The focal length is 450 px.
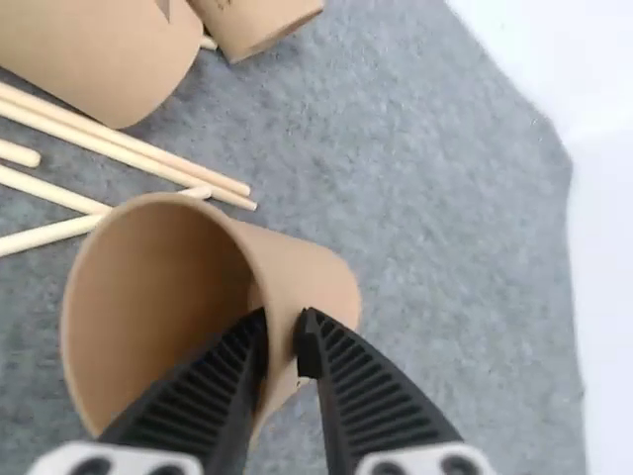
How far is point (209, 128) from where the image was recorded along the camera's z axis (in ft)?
0.688

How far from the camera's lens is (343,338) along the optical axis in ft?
0.347

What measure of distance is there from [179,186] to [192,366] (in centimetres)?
11.3

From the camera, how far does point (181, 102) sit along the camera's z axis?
20.3 centimetres

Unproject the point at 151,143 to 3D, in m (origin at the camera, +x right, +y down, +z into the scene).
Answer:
(-0.067, -0.036, 0.189)

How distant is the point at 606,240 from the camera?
0.435m

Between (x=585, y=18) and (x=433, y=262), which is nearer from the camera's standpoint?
(x=433, y=262)

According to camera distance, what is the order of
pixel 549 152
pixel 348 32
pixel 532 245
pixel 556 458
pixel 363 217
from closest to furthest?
pixel 363 217 < pixel 348 32 < pixel 556 458 < pixel 532 245 < pixel 549 152

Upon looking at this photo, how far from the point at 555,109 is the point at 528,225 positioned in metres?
0.131

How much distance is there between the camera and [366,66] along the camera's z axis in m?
0.305

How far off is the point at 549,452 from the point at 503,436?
7.0 centimetres

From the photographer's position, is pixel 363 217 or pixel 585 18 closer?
pixel 363 217

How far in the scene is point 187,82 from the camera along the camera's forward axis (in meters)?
0.208

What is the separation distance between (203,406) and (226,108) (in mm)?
162

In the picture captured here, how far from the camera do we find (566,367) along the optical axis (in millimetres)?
406

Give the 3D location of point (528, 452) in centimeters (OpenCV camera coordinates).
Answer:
(15.9, 16.3, 33.1)

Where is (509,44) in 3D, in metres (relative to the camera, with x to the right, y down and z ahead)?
(0.178, -0.168, 0.408)

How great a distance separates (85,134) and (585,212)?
46.3 centimetres

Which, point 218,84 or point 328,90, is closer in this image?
point 218,84

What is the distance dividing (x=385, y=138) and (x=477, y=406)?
0.621ft

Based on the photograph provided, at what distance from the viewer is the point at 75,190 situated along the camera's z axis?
0.165m

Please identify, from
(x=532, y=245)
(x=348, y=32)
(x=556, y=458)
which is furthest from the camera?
(x=532, y=245)

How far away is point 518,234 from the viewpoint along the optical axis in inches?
15.73
